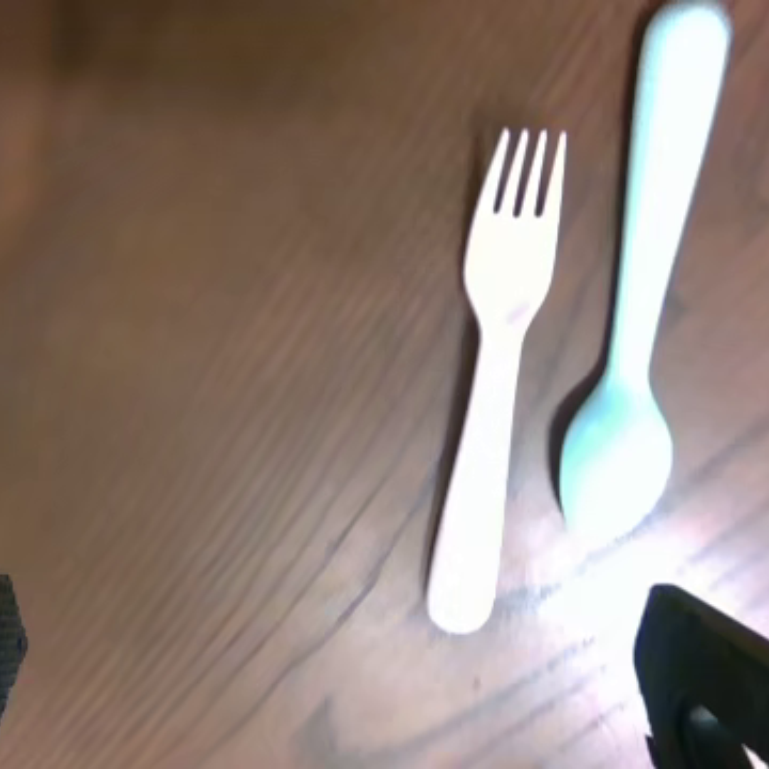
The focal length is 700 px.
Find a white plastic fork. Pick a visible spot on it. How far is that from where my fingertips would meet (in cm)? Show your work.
Where the fingertips would meet: at (317, 636), depth ≈ 9.5 cm
White plastic fork: at (511, 238), depth ≈ 20.5 cm
Forward = object depth - fingertip depth = 20.5 - 9.5 = 11.0 cm
Right of the fingertips ≈ 5.7 cm
Down from the fingertips ≈ -7.7 cm
Total distance = sqrt(forward^2 + right^2 + down^2) = sqrt(11.0^2 + 5.7^2 + (-7.7)^2) = 14.6 cm
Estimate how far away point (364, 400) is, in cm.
22.3
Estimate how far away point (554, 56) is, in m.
0.194
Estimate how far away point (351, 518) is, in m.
0.234
